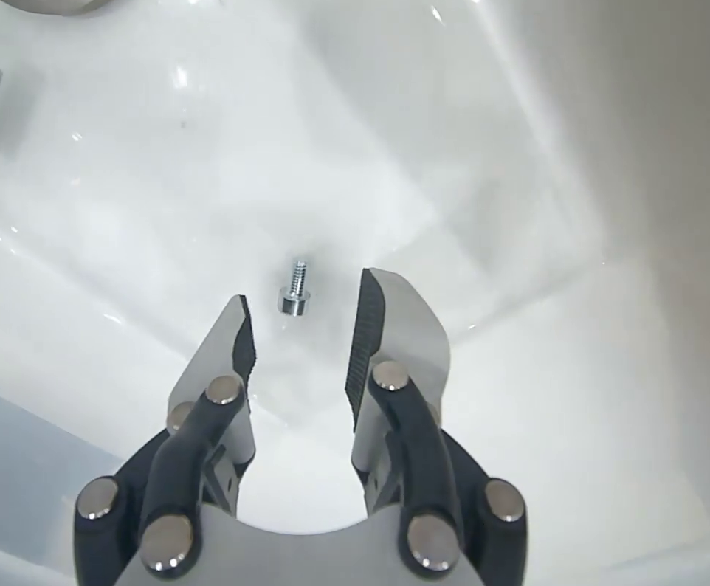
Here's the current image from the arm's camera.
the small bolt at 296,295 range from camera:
6.0 in
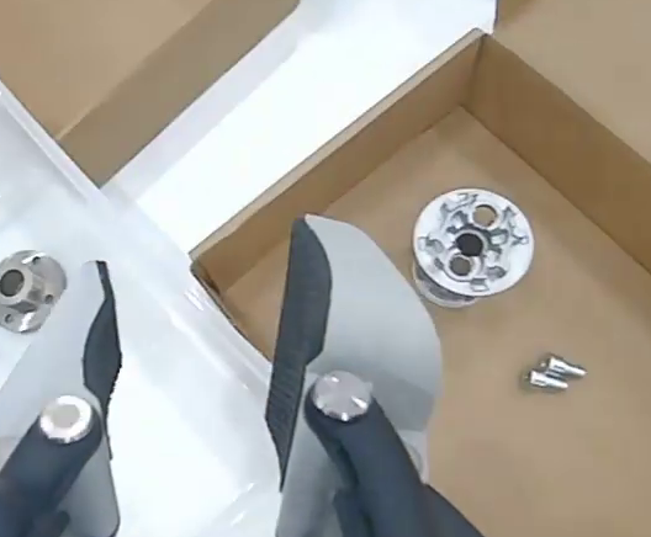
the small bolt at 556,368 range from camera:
13.8 in
